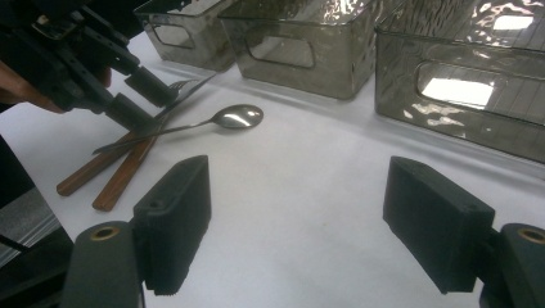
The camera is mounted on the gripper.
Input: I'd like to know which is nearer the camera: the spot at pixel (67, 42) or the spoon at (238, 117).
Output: The spot at pixel (67, 42)
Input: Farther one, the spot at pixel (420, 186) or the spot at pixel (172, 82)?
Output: The spot at pixel (172, 82)
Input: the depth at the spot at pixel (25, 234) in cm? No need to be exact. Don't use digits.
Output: One hundred ten centimetres
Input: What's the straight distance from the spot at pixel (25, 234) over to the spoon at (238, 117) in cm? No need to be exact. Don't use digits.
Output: One hundred twenty-nine centimetres
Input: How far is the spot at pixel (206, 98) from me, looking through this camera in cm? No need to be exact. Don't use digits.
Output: Thirty-four centimetres
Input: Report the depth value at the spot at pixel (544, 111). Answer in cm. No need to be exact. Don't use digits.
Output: Sixteen centimetres
